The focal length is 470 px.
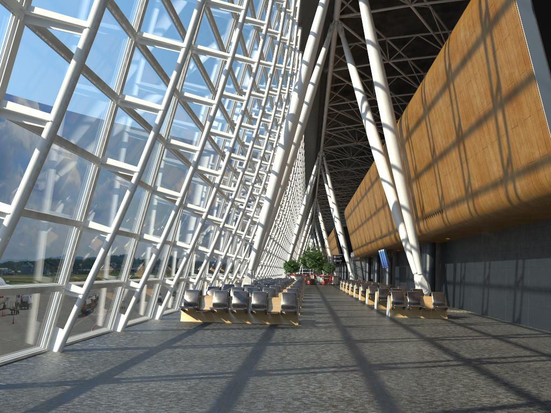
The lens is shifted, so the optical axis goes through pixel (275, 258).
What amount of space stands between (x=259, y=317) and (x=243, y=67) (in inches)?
342

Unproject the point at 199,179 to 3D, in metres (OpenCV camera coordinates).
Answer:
(-2.34, -2.42, 14.57)

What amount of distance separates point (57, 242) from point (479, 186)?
10.6 meters

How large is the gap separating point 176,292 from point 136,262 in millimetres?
4411

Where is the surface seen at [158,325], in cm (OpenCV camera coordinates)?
(-296, 171, 1198)

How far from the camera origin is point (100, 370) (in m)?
6.63

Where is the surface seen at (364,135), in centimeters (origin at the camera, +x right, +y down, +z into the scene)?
(1031, -1424, 5524)

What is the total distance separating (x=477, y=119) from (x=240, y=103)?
27.6ft

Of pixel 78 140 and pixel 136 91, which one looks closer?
pixel 78 140

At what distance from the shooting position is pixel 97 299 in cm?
968

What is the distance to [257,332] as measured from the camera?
11.1m

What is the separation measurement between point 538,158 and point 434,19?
2470 cm

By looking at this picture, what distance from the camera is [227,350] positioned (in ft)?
27.9

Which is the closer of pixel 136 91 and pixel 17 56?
pixel 17 56

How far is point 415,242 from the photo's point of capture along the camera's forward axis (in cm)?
2006

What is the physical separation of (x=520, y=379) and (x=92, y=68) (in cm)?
776

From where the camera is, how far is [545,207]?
10737 mm

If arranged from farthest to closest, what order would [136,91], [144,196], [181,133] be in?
1. [181,133]
2. [144,196]
3. [136,91]

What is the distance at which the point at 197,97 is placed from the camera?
1076cm

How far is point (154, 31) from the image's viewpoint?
8.85 m

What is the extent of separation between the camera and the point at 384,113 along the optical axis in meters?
19.1

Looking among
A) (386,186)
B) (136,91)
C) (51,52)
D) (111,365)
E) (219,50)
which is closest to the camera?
(51,52)

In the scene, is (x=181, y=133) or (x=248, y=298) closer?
(x=181, y=133)
